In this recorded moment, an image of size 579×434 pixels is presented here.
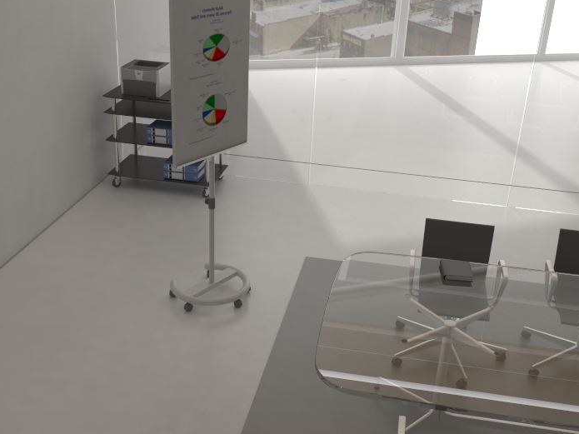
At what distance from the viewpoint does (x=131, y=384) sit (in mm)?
4207

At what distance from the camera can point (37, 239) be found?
5.81 metres

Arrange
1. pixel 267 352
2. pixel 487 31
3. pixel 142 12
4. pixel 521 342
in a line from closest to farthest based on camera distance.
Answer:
pixel 521 342, pixel 267 352, pixel 487 31, pixel 142 12

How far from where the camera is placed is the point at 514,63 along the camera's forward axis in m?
6.33

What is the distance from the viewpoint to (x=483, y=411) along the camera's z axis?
2975 millimetres

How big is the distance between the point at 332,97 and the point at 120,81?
2.02 metres

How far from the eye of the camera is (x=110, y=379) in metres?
4.24

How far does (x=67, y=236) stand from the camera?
19.3 feet

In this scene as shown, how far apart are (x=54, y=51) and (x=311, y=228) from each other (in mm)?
2465

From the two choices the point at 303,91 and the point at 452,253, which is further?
the point at 303,91

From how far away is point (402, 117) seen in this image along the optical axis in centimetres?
670

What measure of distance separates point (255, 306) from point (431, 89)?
275 cm

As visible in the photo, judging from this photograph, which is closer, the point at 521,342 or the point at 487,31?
the point at 521,342

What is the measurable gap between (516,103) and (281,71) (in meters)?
2.11

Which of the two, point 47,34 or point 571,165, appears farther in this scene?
point 571,165

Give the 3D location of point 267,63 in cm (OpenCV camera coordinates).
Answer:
(-19, -139, 674)

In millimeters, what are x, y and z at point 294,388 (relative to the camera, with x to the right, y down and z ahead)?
(29, 986, 4222)

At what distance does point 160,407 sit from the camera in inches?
159

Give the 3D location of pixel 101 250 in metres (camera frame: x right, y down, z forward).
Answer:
(-1.44, 0.26, 5.69)

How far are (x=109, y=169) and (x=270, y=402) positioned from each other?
12.3 ft

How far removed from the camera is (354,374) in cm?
317

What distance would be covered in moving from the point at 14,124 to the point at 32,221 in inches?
31.7

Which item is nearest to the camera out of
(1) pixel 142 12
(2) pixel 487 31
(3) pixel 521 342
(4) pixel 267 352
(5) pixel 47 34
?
(3) pixel 521 342
